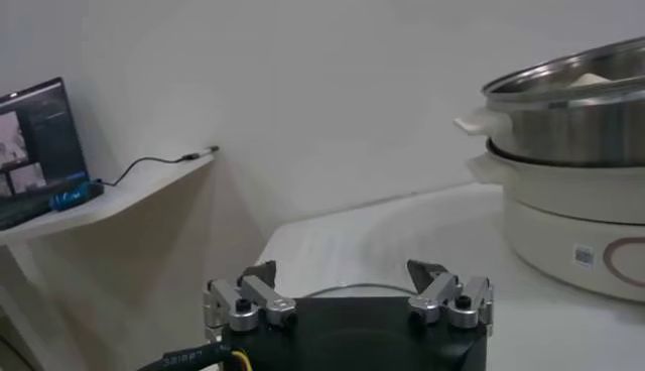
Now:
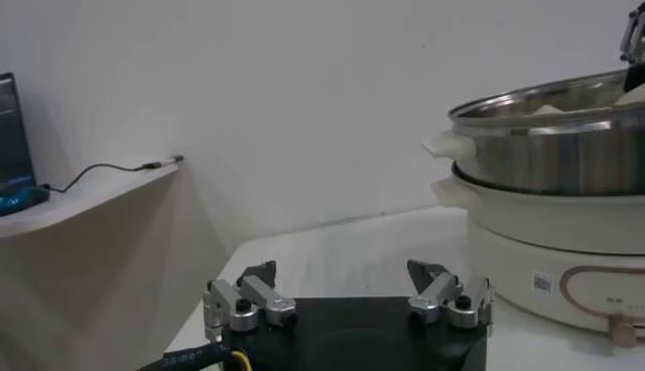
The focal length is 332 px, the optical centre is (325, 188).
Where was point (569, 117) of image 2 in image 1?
[614, 86]
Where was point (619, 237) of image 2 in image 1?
out of view
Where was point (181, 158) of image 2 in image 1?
[217, 148]
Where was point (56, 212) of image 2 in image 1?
[111, 204]
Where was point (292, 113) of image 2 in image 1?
[321, 98]
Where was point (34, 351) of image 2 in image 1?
[98, 329]
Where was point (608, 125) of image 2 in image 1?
out of view
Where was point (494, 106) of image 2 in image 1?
[530, 78]
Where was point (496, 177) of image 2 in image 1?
[533, 152]
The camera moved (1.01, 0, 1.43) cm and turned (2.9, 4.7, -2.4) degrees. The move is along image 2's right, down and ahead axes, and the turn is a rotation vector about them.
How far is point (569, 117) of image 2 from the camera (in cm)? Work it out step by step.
Match in image 1: (614, 86)
Lens distortion: small
Corrected for the turn = (614, 86) rotated by (-2.9, -4.7, 2.4) degrees = (569, 121)
Shift in y = 121 − 117 = 4 px, too small to triangulate
Depth ≈ 26.8 cm
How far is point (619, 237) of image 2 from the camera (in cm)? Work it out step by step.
Match in image 1: out of view, so can't triangulate
Depth ≈ 27.4 cm
